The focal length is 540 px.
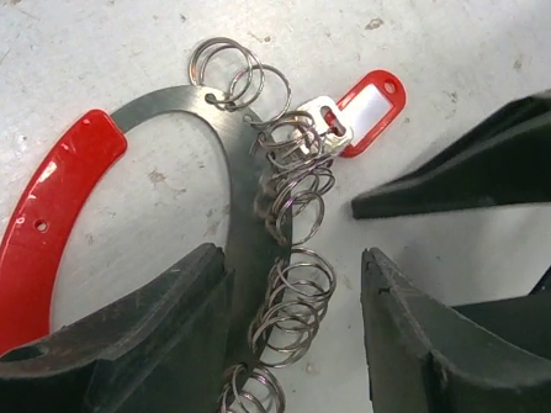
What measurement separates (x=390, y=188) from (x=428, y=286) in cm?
6.8

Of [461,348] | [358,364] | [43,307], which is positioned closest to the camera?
[461,348]

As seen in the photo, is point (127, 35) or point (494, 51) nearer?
point (127, 35)

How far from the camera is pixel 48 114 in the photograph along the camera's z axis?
0.17 meters

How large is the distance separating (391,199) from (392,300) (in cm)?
9.6

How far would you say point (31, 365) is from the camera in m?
0.07

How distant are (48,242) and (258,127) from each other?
0.08 metres

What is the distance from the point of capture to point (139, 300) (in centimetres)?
10.2

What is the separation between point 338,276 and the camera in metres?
0.22

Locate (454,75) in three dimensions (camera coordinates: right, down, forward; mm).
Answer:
(89, -65, 257)

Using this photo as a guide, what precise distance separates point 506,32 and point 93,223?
231 millimetres

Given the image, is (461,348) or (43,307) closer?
(461,348)

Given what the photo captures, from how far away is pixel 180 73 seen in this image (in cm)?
19.5

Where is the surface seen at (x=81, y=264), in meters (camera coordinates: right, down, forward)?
(-0.062, 0.018, 0.175)

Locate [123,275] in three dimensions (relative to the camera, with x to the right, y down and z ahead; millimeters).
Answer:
(-50, 23, 180)

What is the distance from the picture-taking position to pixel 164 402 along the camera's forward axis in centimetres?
8.9

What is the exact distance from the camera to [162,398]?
0.09m

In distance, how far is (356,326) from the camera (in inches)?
8.63

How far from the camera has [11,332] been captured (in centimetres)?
16.2

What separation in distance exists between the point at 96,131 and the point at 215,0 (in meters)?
0.07

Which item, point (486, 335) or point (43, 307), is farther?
point (43, 307)

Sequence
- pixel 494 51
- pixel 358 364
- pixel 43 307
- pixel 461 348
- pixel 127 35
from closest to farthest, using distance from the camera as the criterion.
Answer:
1. pixel 461 348
2. pixel 43 307
3. pixel 127 35
4. pixel 358 364
5. pixel 494 51
